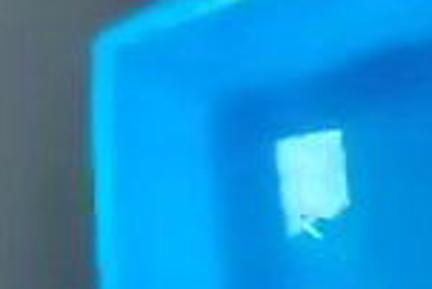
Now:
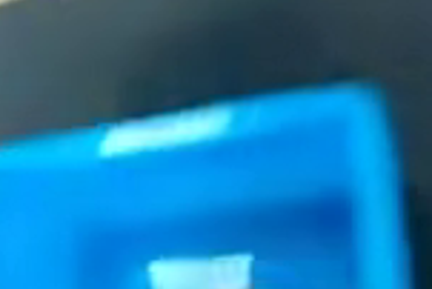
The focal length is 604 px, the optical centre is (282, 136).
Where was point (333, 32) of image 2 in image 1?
out of view
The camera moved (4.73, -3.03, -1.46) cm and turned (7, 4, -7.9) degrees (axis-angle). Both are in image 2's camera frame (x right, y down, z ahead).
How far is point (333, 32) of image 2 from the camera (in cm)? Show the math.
Match in image 1: out of view, so can't triangulate
Depth by eye: about 28.1 cm
